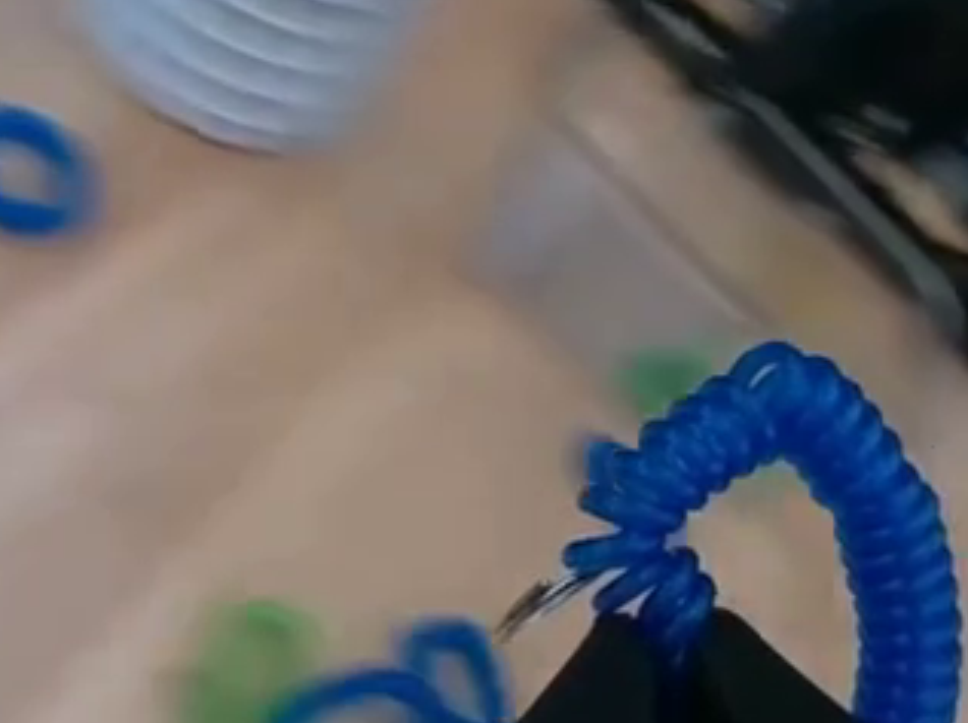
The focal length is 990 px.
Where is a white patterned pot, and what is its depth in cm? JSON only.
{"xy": [245, 4], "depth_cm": 37.7}
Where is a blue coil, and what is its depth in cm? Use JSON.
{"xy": [774, 413], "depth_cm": 10.5}
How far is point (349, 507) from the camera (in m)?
0.39
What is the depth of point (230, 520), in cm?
35.8
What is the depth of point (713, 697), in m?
0.08
